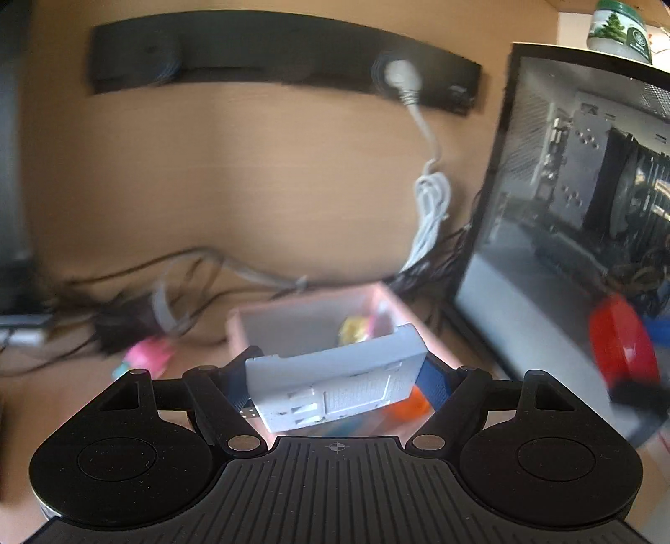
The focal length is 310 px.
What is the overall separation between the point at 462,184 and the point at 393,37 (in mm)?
250

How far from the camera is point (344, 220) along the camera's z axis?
431mm

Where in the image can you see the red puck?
[619, 339]

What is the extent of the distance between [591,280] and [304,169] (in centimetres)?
36.5

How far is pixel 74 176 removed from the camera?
269 mm

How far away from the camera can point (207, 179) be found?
34.2 centimetres

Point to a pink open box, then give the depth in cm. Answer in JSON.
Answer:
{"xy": [241, 331], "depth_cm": 30.0}

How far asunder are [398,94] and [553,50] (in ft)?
0.673

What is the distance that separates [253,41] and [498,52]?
35.8cm

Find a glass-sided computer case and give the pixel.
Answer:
(566, 200)

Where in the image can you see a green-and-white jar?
[619, 27]

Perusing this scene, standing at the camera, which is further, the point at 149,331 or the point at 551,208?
the point at 149,331

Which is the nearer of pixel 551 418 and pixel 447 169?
pixel 551 418

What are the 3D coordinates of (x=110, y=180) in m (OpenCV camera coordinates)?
(-0.272, -0.115, 0.294)

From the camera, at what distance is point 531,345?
1.069 ft

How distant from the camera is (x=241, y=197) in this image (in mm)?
368

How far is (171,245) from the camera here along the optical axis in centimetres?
36.6

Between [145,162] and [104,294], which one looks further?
[104,294]

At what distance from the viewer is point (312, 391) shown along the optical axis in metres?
0.115

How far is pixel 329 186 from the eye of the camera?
398mm

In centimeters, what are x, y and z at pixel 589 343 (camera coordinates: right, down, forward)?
(27.3, 7.3, 25.1)
